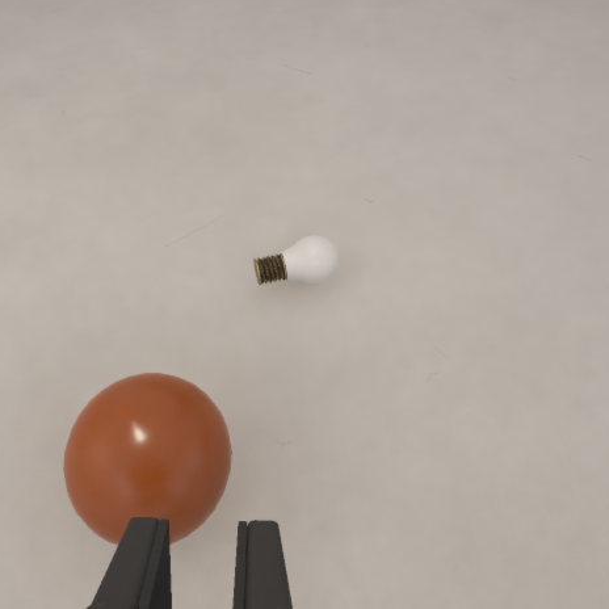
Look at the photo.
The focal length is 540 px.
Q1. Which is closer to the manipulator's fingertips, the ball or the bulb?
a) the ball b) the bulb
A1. a) the ball

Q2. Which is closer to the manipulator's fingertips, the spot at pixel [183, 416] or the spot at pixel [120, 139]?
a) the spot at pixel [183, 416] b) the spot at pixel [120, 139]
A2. a) the spot at pixel [183, 416]

